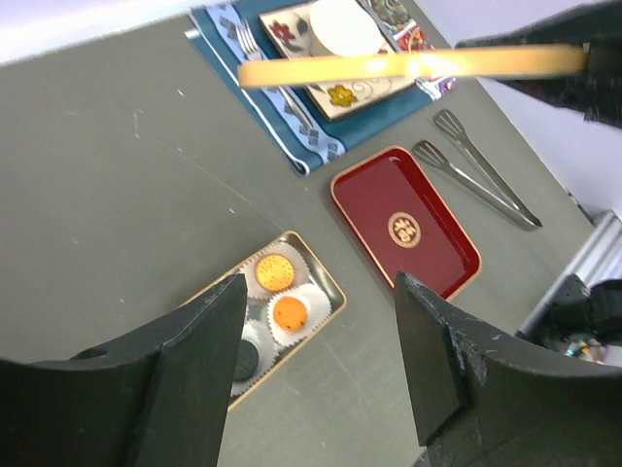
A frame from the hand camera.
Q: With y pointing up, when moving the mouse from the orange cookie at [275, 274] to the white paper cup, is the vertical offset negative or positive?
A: positive
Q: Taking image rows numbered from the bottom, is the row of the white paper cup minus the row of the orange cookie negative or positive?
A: positive
